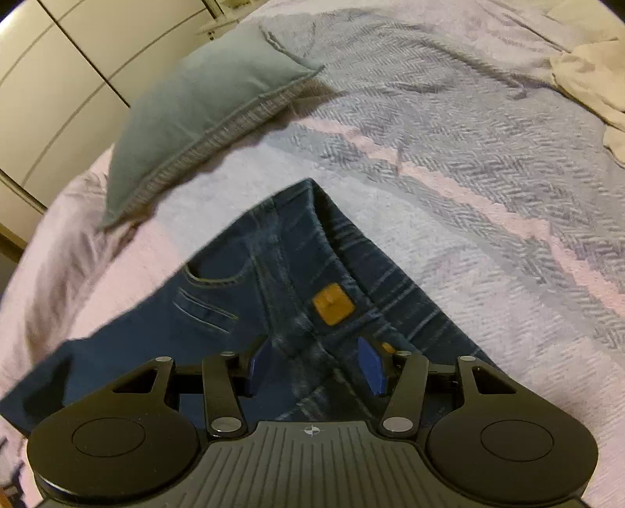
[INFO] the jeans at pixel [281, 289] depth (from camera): 0.250 m
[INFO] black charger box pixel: no black charger box in view
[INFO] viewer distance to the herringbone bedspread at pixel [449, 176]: 0.242 m
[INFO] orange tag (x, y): [332, 303]
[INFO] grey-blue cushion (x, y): [207, 117]
